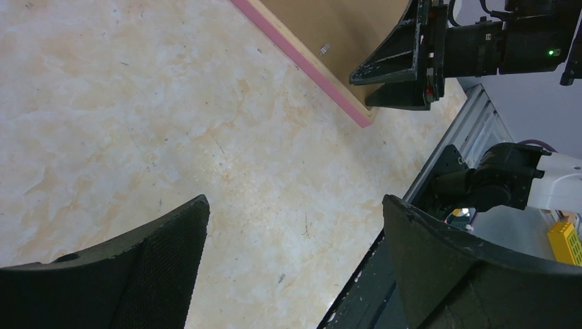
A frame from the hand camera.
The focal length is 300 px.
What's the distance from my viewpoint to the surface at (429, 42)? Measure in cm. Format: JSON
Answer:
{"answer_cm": 32.8}
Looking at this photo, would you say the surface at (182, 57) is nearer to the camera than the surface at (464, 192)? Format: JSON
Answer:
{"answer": true}
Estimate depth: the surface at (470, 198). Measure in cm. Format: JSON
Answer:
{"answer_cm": 43.5}
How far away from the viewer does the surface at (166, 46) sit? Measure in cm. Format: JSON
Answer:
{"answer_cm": 31.8}
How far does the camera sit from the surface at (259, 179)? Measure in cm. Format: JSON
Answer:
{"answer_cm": 34.8}
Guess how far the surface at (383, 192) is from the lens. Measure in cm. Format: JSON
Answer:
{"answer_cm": 44.9}
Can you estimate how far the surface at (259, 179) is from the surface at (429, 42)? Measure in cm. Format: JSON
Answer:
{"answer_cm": 24.7}
